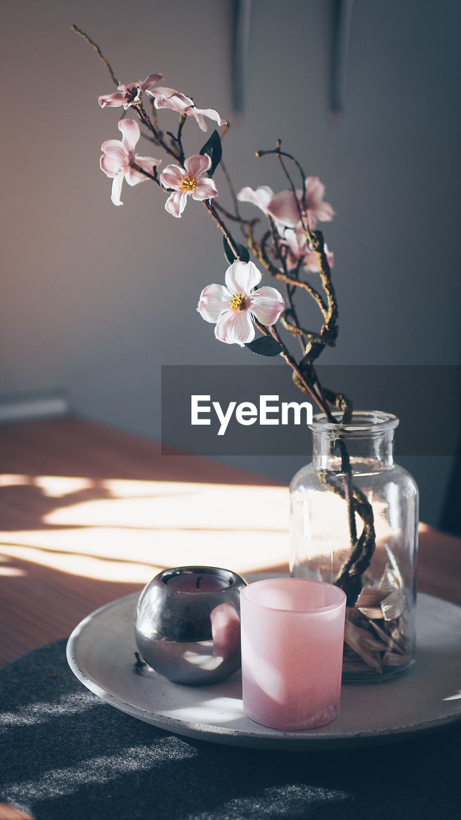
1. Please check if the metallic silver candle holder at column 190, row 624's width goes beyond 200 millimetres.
no
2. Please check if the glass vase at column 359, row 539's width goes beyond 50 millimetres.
yes
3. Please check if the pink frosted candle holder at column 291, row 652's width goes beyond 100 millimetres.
no
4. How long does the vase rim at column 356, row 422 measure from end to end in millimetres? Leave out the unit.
61
